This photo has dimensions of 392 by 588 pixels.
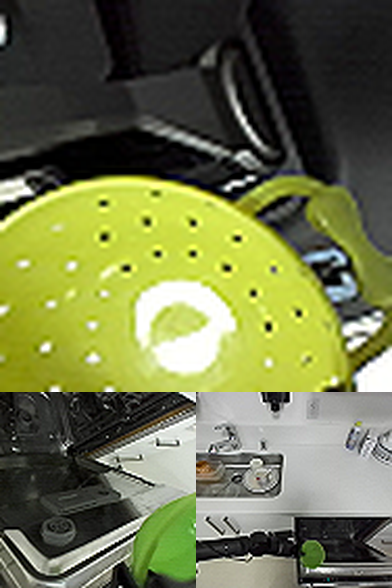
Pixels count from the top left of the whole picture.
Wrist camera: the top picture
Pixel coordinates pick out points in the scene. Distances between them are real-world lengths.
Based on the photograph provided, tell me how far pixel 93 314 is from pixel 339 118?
0.31m

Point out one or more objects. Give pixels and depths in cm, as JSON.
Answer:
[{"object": "perforated yellow-green bowl", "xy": [138, 328], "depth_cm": 16.5}]

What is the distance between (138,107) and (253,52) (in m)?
0.14

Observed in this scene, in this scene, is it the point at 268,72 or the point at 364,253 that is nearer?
the point at 364,253

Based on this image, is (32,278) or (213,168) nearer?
(32,278)

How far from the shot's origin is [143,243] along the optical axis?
15.9cm

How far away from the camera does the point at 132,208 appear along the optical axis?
0.498 feet

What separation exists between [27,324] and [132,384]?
0.131 feet

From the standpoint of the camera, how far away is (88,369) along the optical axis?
6.30 inches

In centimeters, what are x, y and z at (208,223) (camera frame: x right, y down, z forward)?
(0.4, 0.9, 14.8)

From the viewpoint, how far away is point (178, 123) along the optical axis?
1.161 feet

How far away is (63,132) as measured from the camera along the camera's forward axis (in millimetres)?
273

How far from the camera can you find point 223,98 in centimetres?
37.9

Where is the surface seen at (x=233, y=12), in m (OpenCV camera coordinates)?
(0.040, -0.192, 0.478)

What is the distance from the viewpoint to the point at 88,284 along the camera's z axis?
16.4 cm

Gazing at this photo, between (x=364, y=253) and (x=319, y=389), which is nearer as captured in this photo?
(x=319, y=389)

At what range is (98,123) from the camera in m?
0.29

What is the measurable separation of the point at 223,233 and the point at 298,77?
30.5 centimetres
